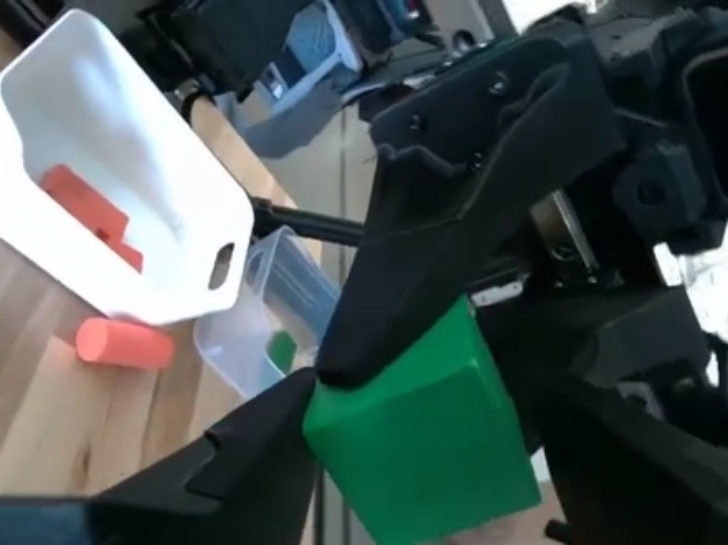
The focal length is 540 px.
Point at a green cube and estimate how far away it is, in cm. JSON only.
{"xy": [415, 438], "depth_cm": 9.1}
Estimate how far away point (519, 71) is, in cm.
12.5
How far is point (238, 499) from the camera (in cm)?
6.1
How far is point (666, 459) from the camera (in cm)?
6.8
